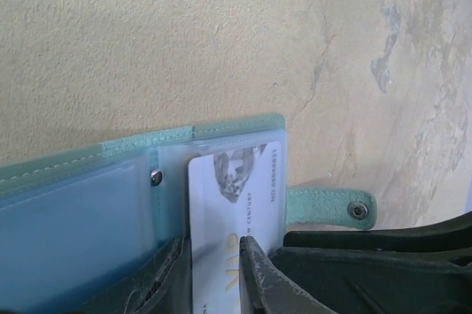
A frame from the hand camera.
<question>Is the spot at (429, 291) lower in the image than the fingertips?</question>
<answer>Yes.</answer>
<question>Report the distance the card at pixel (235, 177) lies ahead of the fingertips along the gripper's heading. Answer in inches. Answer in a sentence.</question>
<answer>Along the tool axis, the card at pixel (235, 177) sits beyond the tool tip by 1.0 inches.</answer>
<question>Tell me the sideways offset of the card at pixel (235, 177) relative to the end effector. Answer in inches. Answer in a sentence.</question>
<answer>The lateral offset of the card at pixel (235, 177) from the gripper fingertips is 0.3 inches right.</answer>
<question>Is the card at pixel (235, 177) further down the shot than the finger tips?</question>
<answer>No.</answer>
